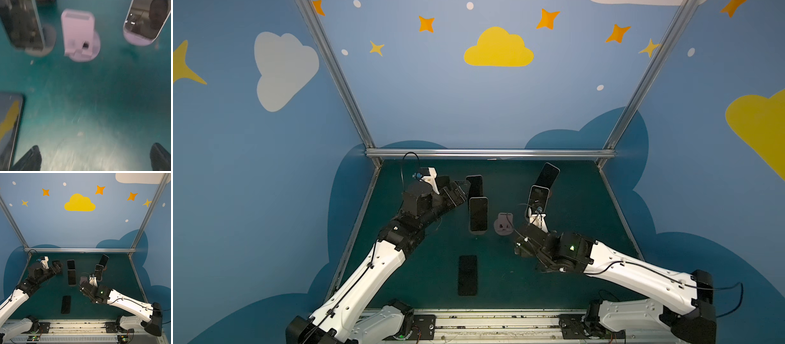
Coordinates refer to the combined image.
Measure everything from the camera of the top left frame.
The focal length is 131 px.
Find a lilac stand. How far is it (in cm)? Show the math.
Position in the image: (77, 30)
Opposite edges: (78, 10), (83, 62)
Size in pixels = √((83 − 78)² + (62 − 10)²) = 52 px
True size ≈ 10.4 cm
Depth = focal length × true size / size in pixels = 131 × 10.4 / 52 = 26.2 cm
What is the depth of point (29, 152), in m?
0.082
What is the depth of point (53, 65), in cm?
30.8
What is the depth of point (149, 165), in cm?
25.7
